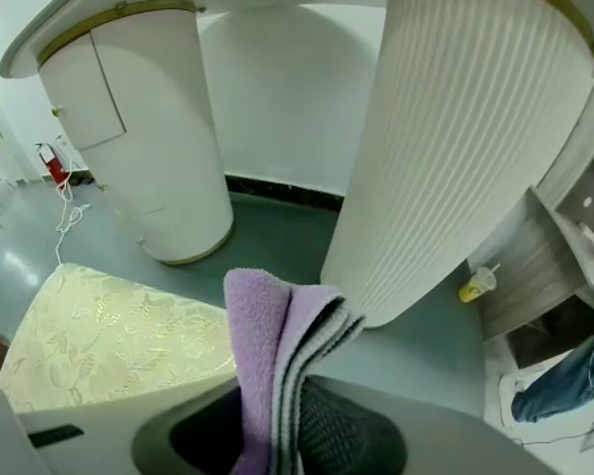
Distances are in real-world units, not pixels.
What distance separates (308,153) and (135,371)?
31.71 inches

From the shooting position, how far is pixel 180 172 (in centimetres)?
45.9

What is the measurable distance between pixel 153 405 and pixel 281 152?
2.765ft

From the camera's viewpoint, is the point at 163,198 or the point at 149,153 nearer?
the point at 149,153

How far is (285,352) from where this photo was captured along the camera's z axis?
74 mm

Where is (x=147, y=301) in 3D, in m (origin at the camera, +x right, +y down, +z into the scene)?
(-0.128, 0.052, 0.136)

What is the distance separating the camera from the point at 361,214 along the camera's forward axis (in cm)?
37.3

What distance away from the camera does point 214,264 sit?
0.678 metres

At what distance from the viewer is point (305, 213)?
90.2 cm

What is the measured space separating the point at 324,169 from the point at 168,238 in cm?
62.2

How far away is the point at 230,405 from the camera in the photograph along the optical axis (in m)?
0.064

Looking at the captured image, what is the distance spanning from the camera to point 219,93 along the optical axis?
0.652 m

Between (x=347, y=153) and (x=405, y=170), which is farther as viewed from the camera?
(x=347, y=153)

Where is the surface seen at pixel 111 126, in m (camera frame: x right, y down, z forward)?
(-0.365, -0.251, 0.292)

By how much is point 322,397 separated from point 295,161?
0.823m

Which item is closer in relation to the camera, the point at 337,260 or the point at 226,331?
the point at 226,331

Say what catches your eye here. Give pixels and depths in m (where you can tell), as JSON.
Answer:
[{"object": "purple cloth", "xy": [272, 326], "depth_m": 0.079}, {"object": "white fluted column", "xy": [466, 129]}, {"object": "curved white cabinet", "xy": [149, 129], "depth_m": 0.348}]

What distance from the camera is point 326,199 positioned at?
885mm
